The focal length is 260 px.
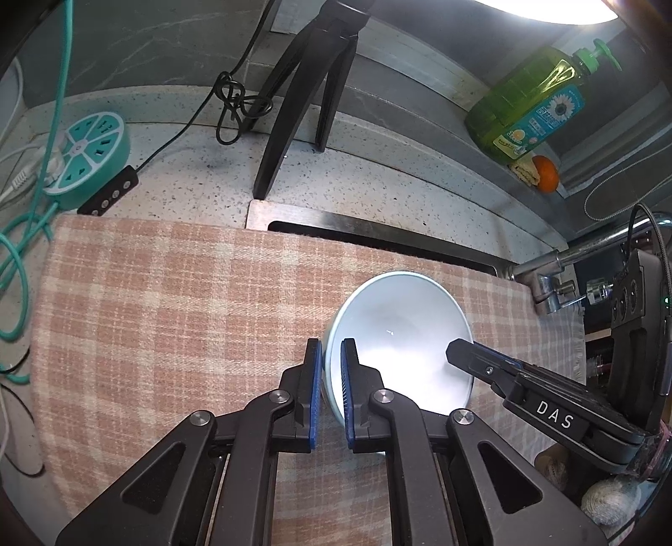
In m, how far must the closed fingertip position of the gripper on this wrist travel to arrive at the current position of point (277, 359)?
0.05

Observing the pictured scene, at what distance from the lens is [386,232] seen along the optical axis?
0.27 metres

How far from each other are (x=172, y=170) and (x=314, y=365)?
0.23m

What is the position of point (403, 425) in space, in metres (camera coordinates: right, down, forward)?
(0.021, 0.042, 0.064)

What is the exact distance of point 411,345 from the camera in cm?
16.9

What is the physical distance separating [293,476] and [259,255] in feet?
0.53

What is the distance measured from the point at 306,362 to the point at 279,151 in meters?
0.17

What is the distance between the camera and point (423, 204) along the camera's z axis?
31.9 centimetres

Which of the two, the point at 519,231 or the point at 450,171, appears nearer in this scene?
the point at 450,171

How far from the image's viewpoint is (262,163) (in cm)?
19.9

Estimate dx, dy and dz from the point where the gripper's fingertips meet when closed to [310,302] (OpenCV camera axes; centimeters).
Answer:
(-1.5, -1.8, 5.5)

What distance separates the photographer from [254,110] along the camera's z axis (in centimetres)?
20.4

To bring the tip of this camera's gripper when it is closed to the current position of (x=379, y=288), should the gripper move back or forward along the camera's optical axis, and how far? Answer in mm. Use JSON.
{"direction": "forward", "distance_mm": 19}

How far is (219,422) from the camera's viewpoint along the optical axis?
67 mm

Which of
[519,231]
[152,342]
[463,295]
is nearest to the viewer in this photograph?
[152,342]

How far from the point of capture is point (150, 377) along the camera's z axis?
12.7cm

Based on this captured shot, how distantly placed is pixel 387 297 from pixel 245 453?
0.12 metres

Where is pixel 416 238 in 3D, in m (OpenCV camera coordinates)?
(0.100, -0.048, 0.289)

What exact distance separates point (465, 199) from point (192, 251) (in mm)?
397

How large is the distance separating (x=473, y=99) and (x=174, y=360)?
1.668 feet

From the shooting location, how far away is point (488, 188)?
339mm

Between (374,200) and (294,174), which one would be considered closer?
(294,174)

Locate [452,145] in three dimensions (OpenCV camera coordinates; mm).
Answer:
(159, -175, 280)

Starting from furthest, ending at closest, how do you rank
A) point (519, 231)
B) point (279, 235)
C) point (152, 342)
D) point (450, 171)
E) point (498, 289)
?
point (519, 231), point (450, 171), point (498, 289), point (279, 235), point (152, 342)

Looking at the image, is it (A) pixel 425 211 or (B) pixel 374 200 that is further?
(A) pixel 425 211

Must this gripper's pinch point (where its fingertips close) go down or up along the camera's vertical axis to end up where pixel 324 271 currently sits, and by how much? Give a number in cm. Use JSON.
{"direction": "up", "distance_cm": 4.0}

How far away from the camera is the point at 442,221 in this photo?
32.6cm
